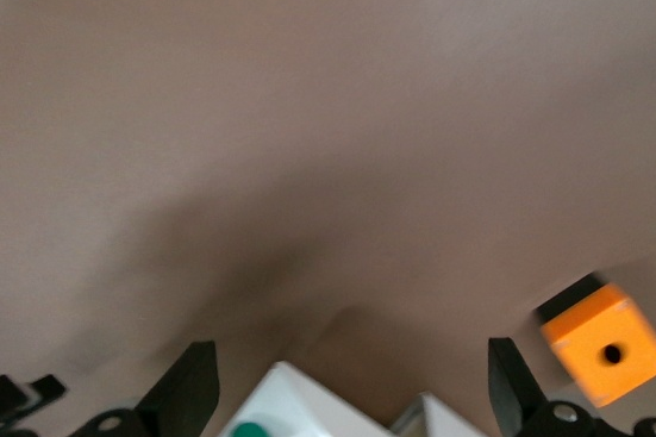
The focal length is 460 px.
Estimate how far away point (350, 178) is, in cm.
43.8
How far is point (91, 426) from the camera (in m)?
0.103
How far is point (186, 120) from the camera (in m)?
0.433
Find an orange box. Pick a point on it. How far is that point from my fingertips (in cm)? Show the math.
Where the fingertips would meet: at (353, 347), depth ≈ 16.4 cm
Orange box: at (601, 338), depth ≈ 39.1 cm
Ahead = object depth − fingertip depth = 39.1 − 16.4 = 22.7 cm
Right of the fingertips ≈ 19.7 cm
Down from the fingertips ≈ 7.7 cm
Total distance = √(ahead² + right² + down²) = √(22.7² + 19.7² + 7.7²) = 31.0 cm
